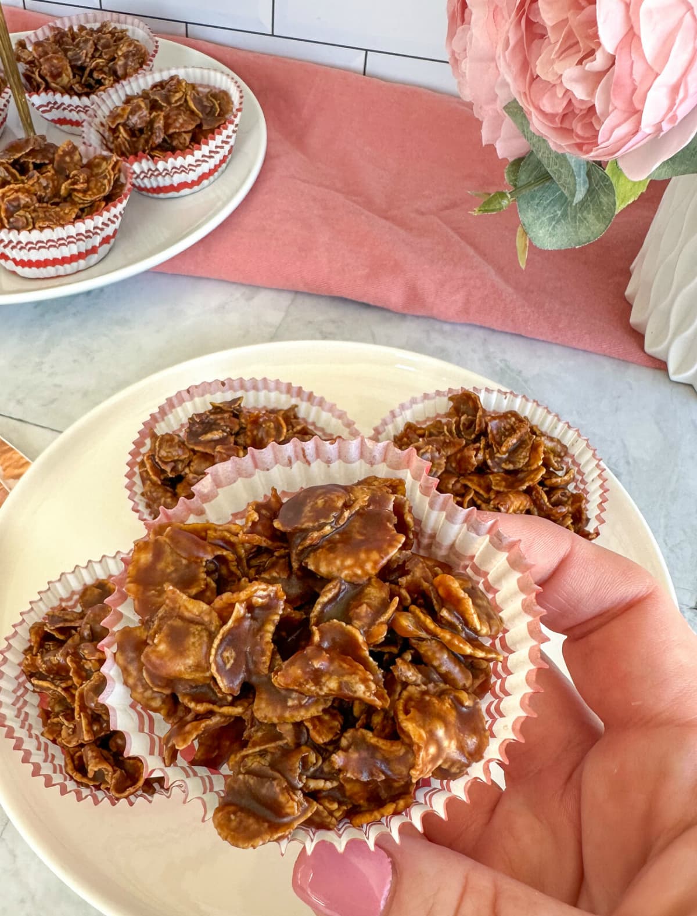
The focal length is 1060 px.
> How far back from the lens is the white paper cupcake liner near (434, 540)? Use mm. Leave out the unit.
183
> what is the distance from camera to the surface at (68, 526) minus the distance to the chocolate treat in paper case near (308, 656)
Use mm. Leave out the unit.
91
> If you measured straight from the chocolate treat in paper case near (308, 656) to the white paper cupcake liner near (434, 540) with a ruler, what would you get? Use mm. Leave out the unit.
43
